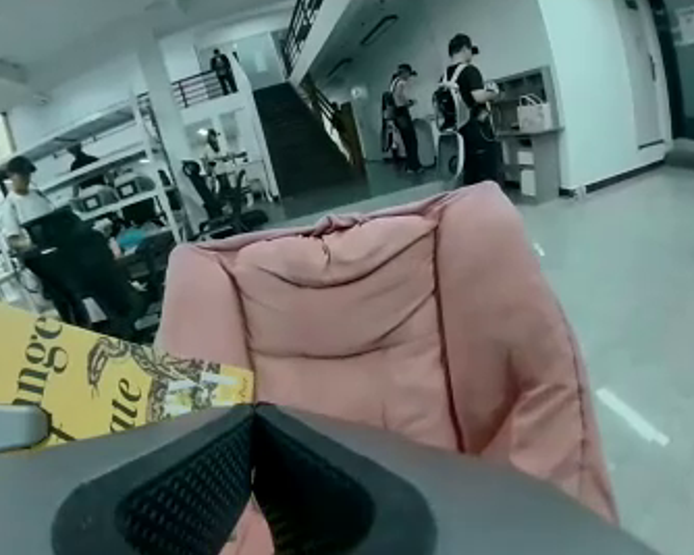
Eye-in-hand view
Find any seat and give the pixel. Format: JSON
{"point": [383, 312]}
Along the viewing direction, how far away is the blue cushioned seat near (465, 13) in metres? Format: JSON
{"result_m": null}
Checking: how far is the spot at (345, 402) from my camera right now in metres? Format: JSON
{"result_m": 0.537}
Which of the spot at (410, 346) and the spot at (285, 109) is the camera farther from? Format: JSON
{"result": "spot at (285, 109)"}
